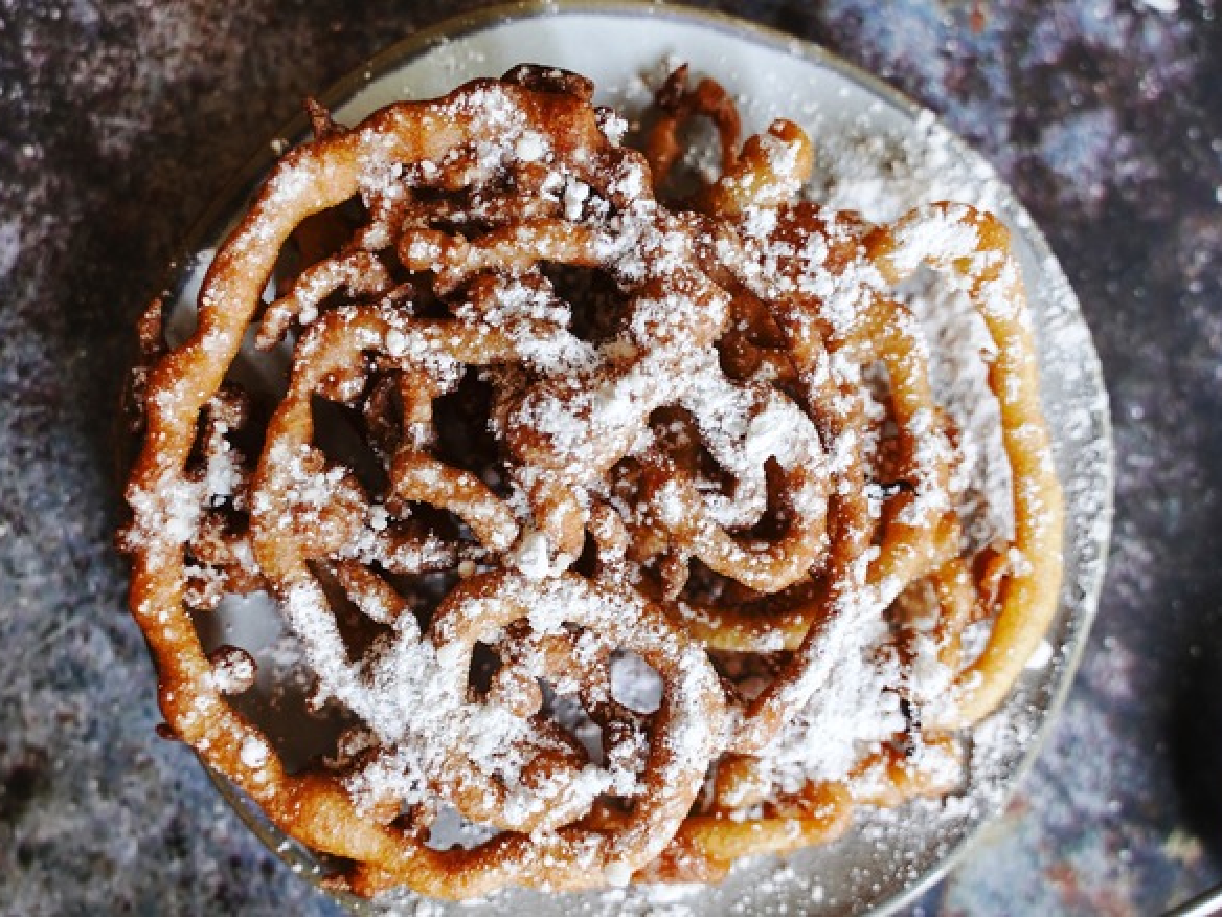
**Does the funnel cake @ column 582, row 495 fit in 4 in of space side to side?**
no

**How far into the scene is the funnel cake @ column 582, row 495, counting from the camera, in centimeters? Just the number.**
41.0

